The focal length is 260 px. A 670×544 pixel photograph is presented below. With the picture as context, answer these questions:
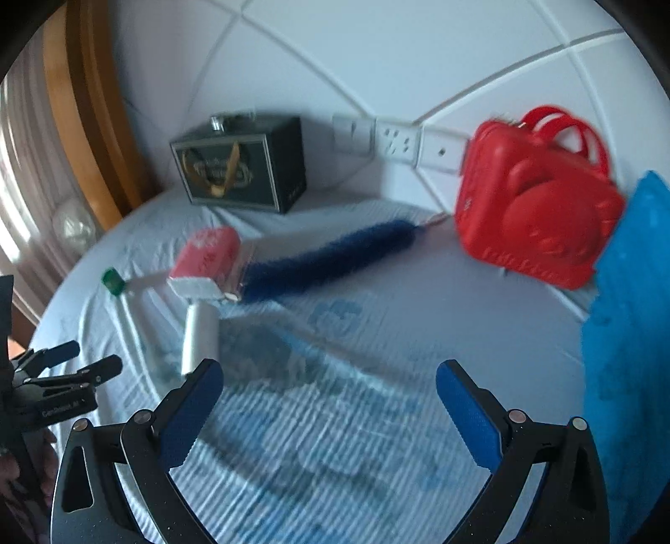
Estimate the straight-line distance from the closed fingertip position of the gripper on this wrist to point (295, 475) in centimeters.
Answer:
19.0

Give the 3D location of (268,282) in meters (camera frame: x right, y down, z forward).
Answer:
(-0.087, -0.003, 0.361)

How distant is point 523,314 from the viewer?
0.321 meters

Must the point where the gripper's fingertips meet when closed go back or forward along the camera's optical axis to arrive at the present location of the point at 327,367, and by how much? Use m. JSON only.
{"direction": "forward", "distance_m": 0.169}

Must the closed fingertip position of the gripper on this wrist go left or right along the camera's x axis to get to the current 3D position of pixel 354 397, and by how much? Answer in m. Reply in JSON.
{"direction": "right", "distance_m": 0.028}

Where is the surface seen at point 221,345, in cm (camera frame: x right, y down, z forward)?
(-14.5, 8.2, 32.0)

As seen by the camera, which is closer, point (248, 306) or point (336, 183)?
point (248, 306)

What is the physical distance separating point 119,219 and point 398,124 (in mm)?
916

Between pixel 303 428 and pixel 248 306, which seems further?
pixel 248 306

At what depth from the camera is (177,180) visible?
2.176ft

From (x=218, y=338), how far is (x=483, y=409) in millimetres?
310

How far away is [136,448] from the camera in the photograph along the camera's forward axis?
0.156ft

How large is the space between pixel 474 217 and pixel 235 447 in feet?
1.451

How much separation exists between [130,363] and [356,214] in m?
0.479

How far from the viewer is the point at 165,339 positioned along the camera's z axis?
0.326 m

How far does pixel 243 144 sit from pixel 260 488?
506mm

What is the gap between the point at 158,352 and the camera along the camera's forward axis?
0.312 m

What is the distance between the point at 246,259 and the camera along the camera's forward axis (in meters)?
0.402

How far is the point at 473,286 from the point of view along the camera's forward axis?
1.191ft

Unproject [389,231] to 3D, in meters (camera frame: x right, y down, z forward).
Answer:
(0.099, -0.087, 0.414)

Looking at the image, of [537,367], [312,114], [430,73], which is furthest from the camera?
[312,114]

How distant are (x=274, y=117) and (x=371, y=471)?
1.896ft

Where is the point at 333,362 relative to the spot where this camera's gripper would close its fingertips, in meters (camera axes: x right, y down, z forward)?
(0.004, 0.058, 0.173)

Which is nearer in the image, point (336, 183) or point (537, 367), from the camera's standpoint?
point (537, 367)

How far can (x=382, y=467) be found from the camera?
0.218 meters

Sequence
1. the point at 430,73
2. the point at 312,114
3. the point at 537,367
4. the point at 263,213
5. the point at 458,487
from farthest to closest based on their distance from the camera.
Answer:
1. the point at 263,213
2. the point at 312,114
3. the point at 430,73
4. the point at 537,367
5. the point at 458,487

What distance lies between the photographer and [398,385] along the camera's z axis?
27.7 centimetres
